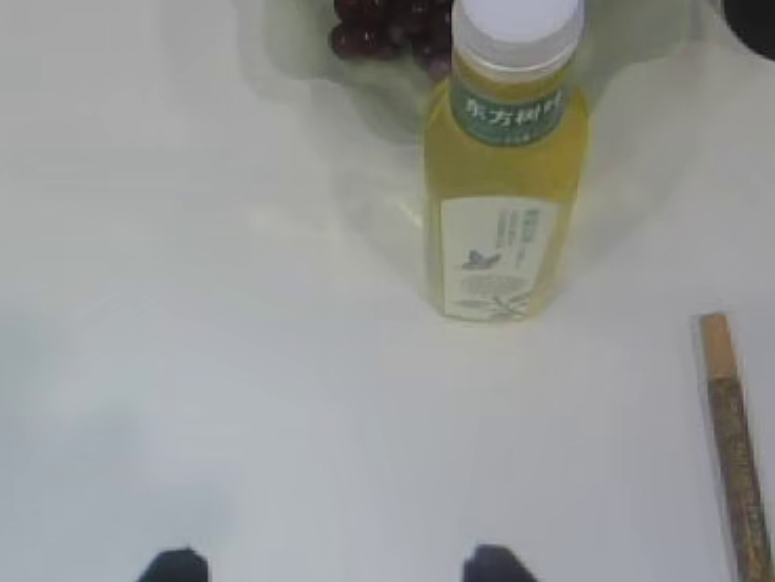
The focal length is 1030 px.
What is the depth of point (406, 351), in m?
0.495
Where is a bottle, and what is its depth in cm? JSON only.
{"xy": [509, 125], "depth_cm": 35.5}
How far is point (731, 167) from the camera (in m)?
0.512
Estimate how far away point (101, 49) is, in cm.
58.0
